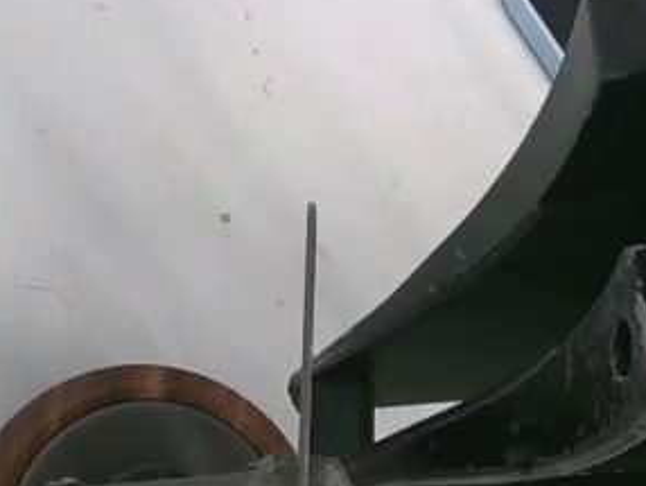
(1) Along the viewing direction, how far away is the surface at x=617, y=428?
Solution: That's 12.7 centimeters.
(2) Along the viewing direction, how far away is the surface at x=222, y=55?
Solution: That's 34.1 centimeters.
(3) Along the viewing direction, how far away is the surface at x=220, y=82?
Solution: That's 33.6 centimeters.
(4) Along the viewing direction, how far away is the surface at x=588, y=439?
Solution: That's 13.7 centimeters.
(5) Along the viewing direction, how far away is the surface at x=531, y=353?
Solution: That's 19.8 centimeters.
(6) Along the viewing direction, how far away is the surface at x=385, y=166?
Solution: That's 35.7 centimeters.
